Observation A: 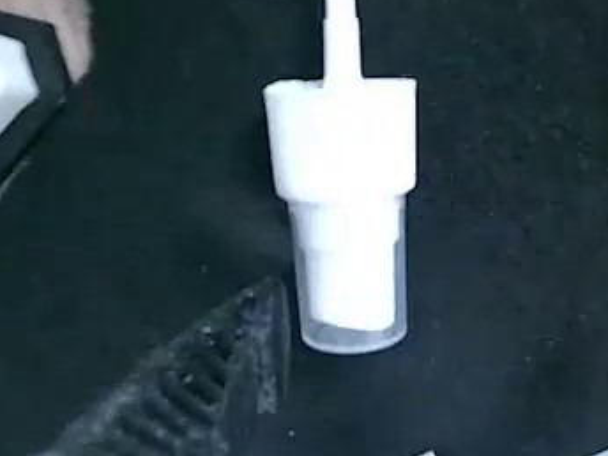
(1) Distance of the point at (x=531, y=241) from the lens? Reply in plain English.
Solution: Relative to the camera, the point at (x=531, y=241) sits at a depth of 13.8 centimetres.
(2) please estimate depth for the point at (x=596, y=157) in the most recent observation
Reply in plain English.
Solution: The point at (x=596, y=157) in the most recent observation has a depth from the camera of 13.5 centimetres.
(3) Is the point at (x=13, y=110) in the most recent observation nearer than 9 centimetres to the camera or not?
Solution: no
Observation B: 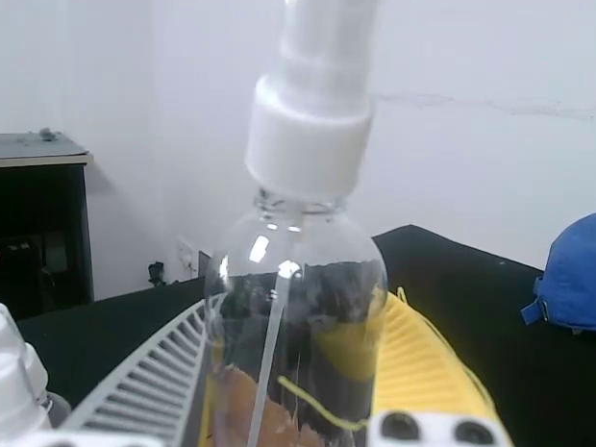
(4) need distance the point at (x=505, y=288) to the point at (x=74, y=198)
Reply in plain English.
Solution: The Euclidean distance from the point at (x=505, y=288) to the point at (x=74, y=198) measures 155.0 centimetres.
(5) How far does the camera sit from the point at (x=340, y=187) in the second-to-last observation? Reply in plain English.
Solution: From the lens, the point at (x=340, y=187) in the second-to-last observation is about 12.2 centimetres away.
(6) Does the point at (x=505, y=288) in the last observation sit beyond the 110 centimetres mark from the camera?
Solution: no
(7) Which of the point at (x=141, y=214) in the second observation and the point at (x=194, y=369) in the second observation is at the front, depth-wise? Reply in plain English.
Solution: Of the point at (x=141, y=214) in the second observation and the point at (x=194, y=369) in the second observation, the one in front from the camera's view is the point at (x=194, y=369) in the second observation.
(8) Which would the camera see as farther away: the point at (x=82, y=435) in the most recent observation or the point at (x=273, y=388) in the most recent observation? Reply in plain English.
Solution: Given the point at (x=82, y=435) in the most recent observation and the point at (x=273, y=388) in the most recent observation, the farther one from the lens is the point at (x=273, y=388) in the most recent observation.
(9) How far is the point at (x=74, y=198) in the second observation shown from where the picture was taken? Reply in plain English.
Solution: The camera sees the point at (x=74, y=198) in the second observation shown at a depth of 163.3 centimetres.
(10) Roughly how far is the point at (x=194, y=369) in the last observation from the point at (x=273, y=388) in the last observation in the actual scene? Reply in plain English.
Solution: The actual distance between the point at (x=194, y=369) in the last observation and the point at (x=273, y=388) in the last observation is close to 1.8 centimetres.
